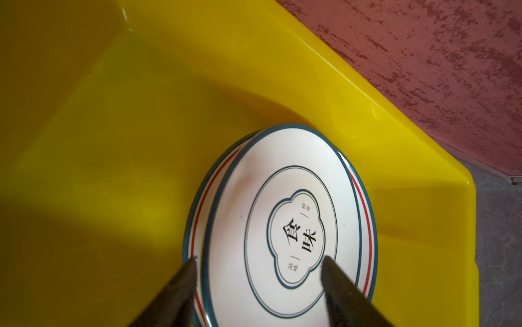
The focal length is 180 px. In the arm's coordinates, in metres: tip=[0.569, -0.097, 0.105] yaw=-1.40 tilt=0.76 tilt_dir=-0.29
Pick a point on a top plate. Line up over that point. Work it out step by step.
Top plate: at (240, 215)
Where the gripper would land: (236, 251)
Offset right in the image ≈ 0.002 m
Offset up in the image ≈ 0.022 m
Image right, in the arm's axes = (cos(yaw), sin(yaw)) = (cos(-1.40), sin(-1.40)) = (0.170, -0.985)
Image up, in the arm's axes = (-sin(yaw), cos(yaw)) = (0.985, 0.170)
Move = offset right × image right + offset up × image up = 0.002 × (0.170, -0.985) + 0.022 × (0.985, 0.170) = (0.022, 0.002) m
Goal = tip + move = (0.569, -0.097) + (0.022, 0.002) = (0.591, -0.095) m
Length of the move = √(0.022² + 0.002²) = 0.022 m
Lined up to begin with (within 0.02 m)? 0.022 ≥ 0.02, so no
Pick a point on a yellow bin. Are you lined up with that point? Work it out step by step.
Yellow bin: at (135, 118)
Where the gripper would land: (236, 251)
Offset right in the image ≈ -0.078 m
Offset up in the image ≈ 0.097 m
Image right, in the arm's axes = (cos(yaw), sin(yaw)) = (cos(-1.40), sin(-1.40)) = (0.170, -0.985)
Image up, in the arm's axes = (-sin(yaw), cos(yaw)) = (0.985, 0.170)
Move = offset right × image right + offset up × image up = -0.078 × (0.170, -0.985) + 0.097 × (0.985, 0.170) = (0.082, 0.093) m
Goal = tip + move = (0.569, -0.097) + (0.082, 0.093) = (0.651, -0.004) m
Length of the move = √(0.082² + 0.093²) = 0.124 m
Lined up (within 0.02 m)? 0.124 ≥ 0.02, so no
